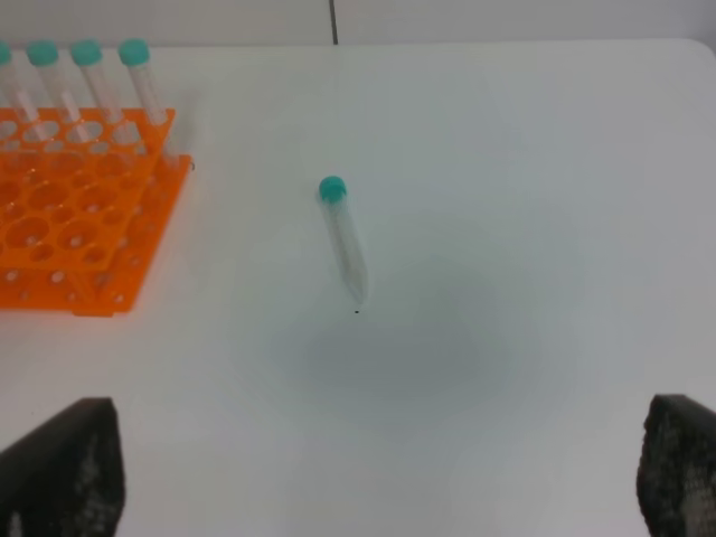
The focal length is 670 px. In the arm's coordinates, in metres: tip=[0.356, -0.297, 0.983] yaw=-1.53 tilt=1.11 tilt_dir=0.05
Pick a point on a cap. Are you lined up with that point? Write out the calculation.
Cap: at (132, 50)
Going straight down, the gripper lands: below the picture
Error right in the picture ≈ -0.163 m
Error up in the picture ≈ 0.384 m
Picture right, in the arm's axes = (cos(yaw), sin(yaw)) = (cos(-1.53), sin(-1.53)) = (0.041, -0.999)
Picture up, in the arm's axes = (-sin(yaw), cos(yaw)) = (0.999, 0.041)
Move = error right * picture right + error up * picture up = -0.163 * (0.041, -0.999) + 0.384 * (0.999, 0.041) = (0.377, 0.179) m
Goal = tip + move = (0.356, -0.297) + (0.377, 0.179) = (0.733, -0.118) m
Length of the move = sqrt(0.377^2 + 0.179^2) = 0.417 m
Lined up (within 0.02 m)? 0.417 >= 0.02, so no
